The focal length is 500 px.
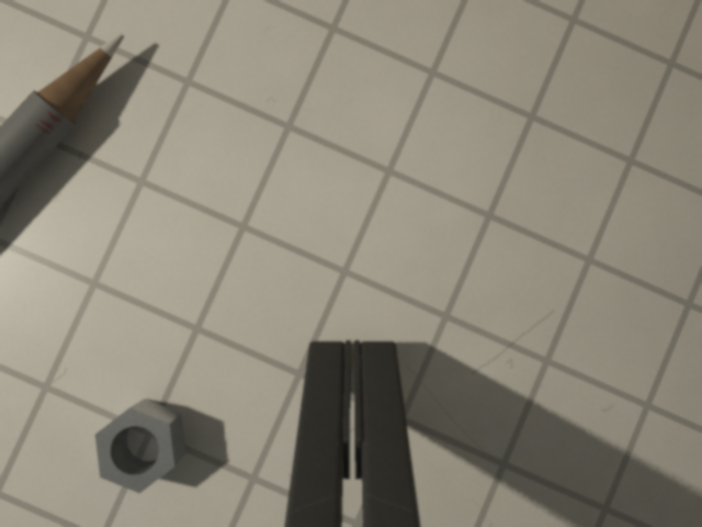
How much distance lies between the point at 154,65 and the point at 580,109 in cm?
12.4

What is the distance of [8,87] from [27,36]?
0.051 feet

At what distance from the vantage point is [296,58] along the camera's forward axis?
144 millimetres

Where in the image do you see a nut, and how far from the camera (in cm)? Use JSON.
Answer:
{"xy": [123, 459], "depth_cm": 13.3}

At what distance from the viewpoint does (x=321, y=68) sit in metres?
0.144

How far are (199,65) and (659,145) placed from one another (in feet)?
0.445

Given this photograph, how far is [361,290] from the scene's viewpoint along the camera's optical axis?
0.465ft

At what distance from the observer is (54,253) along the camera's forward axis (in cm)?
14.0

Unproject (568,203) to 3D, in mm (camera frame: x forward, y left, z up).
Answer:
(144, -63, 17)

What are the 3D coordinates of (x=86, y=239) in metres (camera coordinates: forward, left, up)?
(0.141, 0.075, 0.007)

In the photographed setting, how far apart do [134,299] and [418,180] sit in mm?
87

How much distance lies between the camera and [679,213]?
145 millimetres

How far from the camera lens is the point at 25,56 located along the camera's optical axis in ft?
0.466

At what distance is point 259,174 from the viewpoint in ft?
0.467

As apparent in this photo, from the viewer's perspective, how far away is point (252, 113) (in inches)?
5.63
